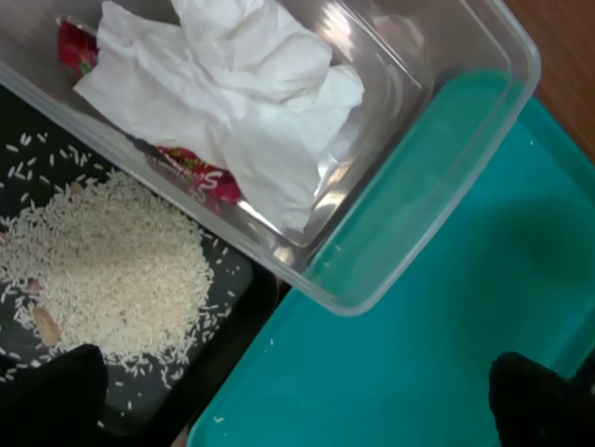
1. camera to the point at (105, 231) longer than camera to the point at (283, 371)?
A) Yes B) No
B
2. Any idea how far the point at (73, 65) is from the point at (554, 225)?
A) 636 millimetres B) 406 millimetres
B
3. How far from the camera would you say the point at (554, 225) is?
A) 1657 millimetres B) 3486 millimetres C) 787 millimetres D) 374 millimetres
D
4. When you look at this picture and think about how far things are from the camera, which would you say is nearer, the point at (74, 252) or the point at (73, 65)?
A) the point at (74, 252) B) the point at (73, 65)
B
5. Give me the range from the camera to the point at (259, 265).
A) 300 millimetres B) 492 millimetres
A
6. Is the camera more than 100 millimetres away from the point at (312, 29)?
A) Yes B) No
A
